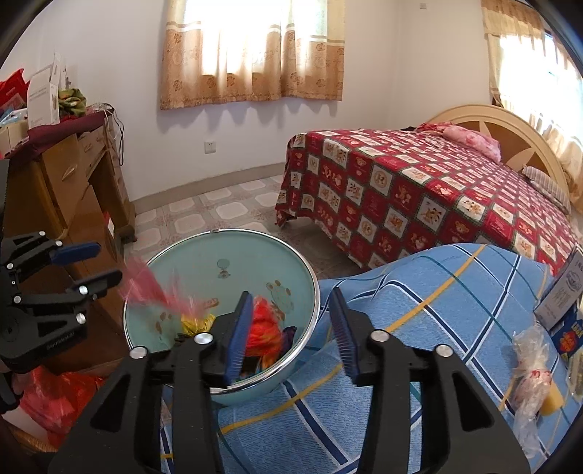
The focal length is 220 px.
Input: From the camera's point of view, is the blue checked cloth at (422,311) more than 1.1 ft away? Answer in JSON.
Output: {"answer": false}
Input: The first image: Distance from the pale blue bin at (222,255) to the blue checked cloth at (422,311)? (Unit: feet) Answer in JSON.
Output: {"answer_ft": 0.9}
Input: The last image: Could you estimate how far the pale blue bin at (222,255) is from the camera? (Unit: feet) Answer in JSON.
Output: {"answer_ft": 1.1}
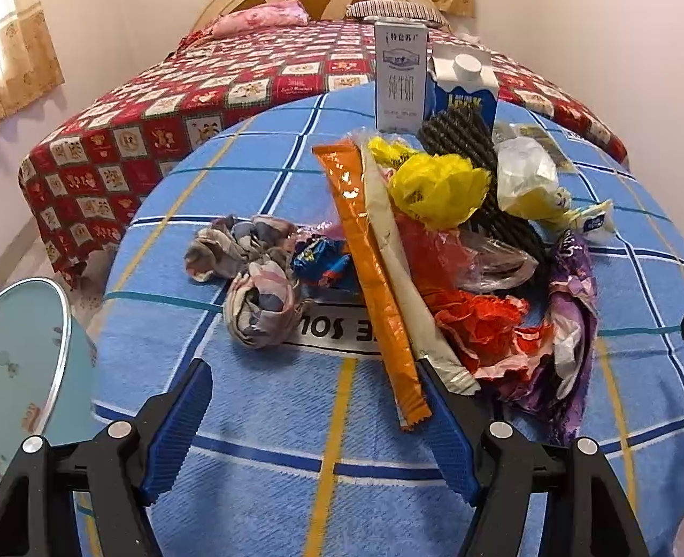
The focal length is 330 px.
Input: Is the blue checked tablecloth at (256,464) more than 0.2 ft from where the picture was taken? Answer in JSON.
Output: {"answer": true}
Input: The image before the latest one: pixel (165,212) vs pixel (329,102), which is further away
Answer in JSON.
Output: {"answer": "pixel (329,102)"}
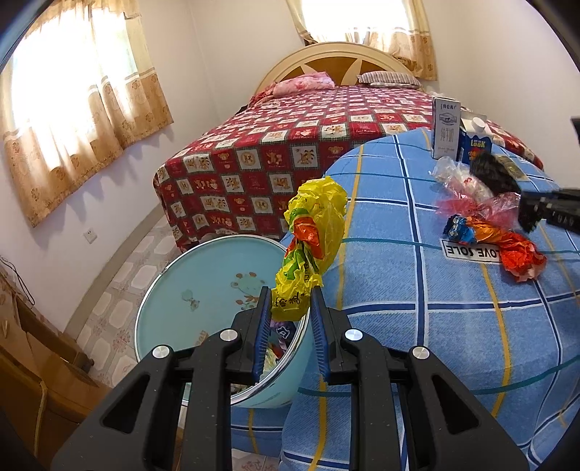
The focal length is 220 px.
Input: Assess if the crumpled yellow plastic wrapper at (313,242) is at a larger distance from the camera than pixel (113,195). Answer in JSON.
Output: {"answer": false}
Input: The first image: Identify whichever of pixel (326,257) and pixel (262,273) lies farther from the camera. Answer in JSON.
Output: {"answer": "pixel (326,257)"}
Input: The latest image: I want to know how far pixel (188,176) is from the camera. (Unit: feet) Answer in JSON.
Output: {"answer_ft": 2.7}
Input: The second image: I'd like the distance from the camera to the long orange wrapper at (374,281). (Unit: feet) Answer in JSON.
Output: {"answer_ft": 0.4}
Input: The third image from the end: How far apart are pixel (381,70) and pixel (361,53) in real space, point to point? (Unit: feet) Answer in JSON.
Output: {"answer_ft": 1.3}
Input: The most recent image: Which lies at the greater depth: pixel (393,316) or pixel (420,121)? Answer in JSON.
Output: {"answer": "pixel (420,121)"}
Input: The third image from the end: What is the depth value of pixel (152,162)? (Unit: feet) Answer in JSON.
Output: {"answer_ft": 4.2}
